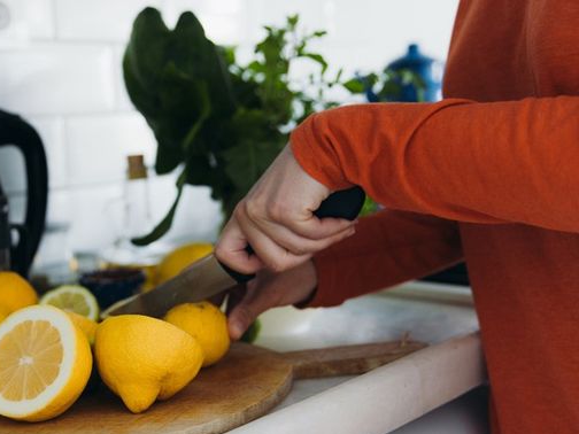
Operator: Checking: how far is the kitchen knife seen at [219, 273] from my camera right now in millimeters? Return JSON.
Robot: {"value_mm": 1044}
